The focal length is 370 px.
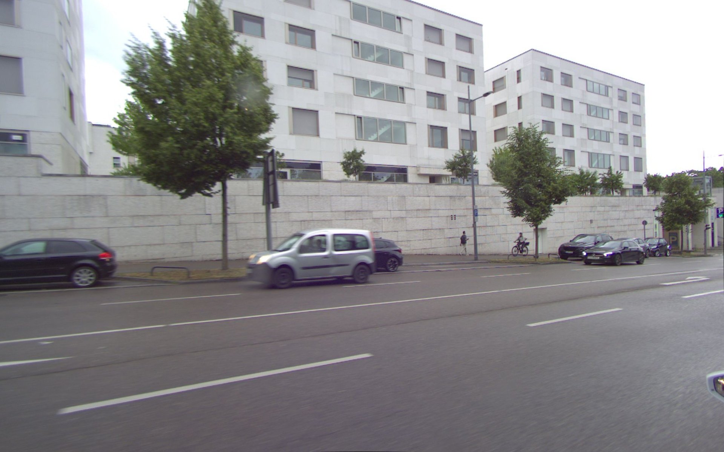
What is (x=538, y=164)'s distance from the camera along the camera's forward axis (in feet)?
73.9

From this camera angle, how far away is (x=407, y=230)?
26.3 meters

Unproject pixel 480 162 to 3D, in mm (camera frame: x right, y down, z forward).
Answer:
(11554, -6403, 37051)

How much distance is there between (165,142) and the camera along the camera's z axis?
11.1 meters

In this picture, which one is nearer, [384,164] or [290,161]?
[290,161]

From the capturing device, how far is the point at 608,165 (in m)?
42.2

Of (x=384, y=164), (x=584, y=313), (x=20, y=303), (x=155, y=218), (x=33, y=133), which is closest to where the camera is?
(x=584, y=313)

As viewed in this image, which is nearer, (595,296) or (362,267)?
(595,296)

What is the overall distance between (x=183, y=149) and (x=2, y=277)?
575 centimetres

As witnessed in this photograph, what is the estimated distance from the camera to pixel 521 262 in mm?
21148

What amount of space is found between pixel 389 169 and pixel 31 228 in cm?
2312

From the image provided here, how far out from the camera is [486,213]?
30383 mm

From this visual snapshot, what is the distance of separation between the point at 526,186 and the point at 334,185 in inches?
459

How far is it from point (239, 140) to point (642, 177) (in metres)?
53.5

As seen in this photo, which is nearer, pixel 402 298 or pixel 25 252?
pixel 402 298

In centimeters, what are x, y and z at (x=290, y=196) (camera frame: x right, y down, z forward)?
(-437, -184, 2183)

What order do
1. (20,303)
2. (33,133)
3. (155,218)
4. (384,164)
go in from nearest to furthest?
(20,303) → (155,218) → (33,133) → (384,164)

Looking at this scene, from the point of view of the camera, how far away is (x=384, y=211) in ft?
82.9

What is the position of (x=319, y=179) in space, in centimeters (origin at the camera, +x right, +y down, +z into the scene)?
(-275, -290, 2281)

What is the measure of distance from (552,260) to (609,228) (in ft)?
77.1

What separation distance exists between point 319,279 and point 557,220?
99.1ft

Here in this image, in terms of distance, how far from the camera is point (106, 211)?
1729 cm

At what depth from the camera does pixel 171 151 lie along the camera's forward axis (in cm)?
1159
